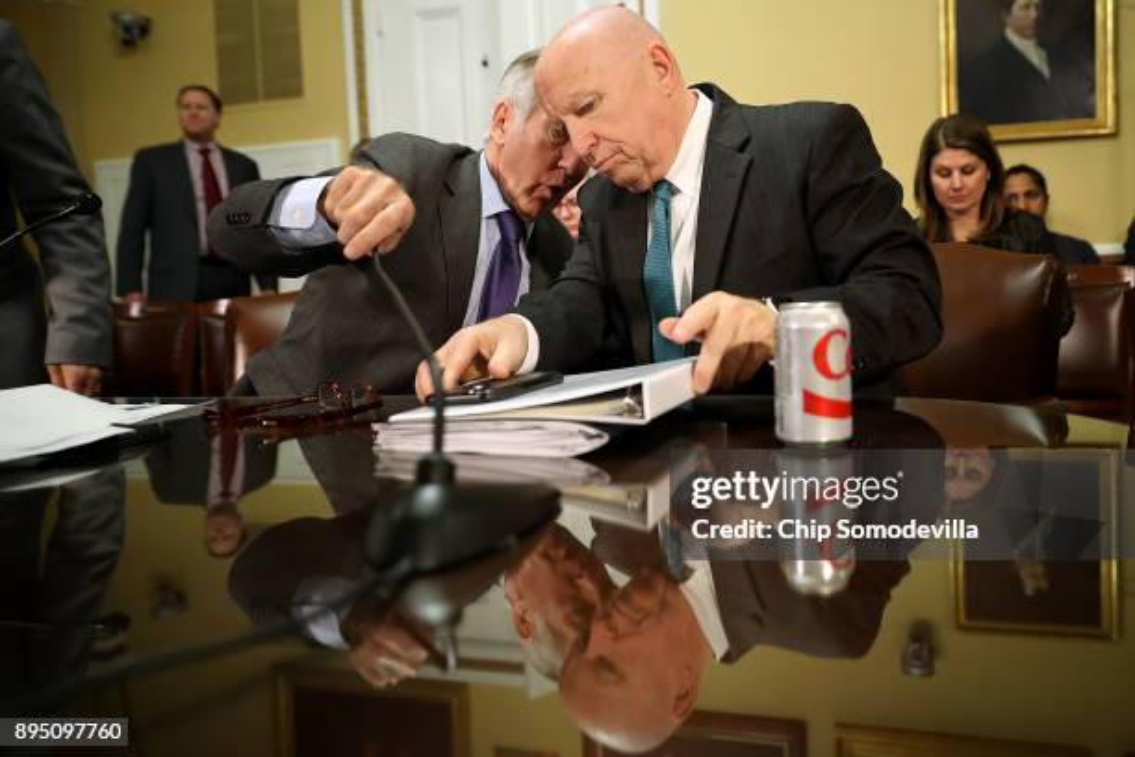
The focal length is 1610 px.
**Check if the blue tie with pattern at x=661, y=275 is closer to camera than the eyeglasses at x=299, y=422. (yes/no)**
no

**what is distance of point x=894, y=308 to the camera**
168 cm

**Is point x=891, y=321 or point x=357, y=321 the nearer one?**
point x=891, y=321

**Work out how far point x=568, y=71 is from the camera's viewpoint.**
185 cm

